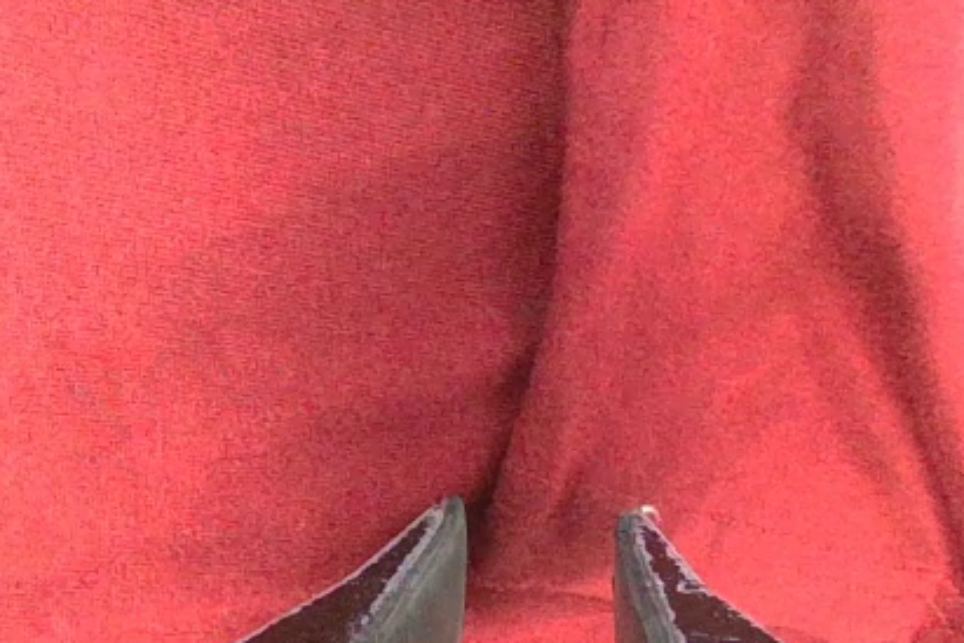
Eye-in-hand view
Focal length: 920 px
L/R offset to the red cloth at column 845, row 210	right by 50 millimeters
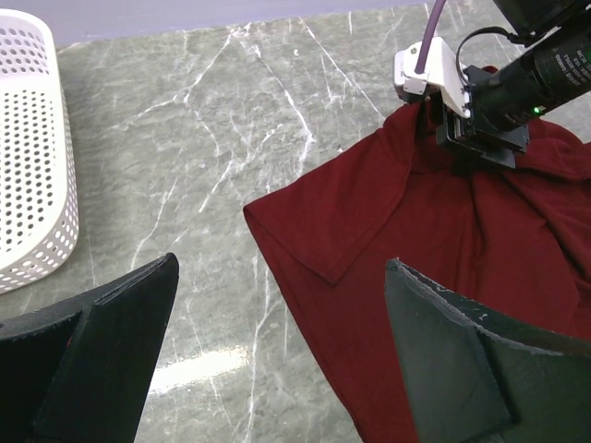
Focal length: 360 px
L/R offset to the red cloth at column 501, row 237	right by 231 millimeters
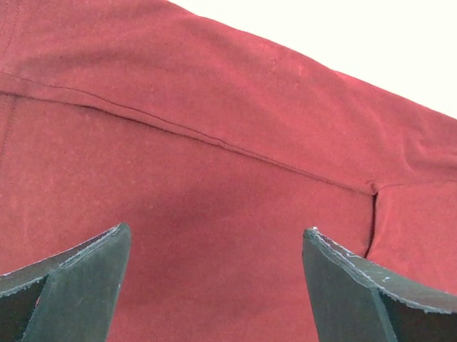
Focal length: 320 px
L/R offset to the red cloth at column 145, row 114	left by 63 millimeters
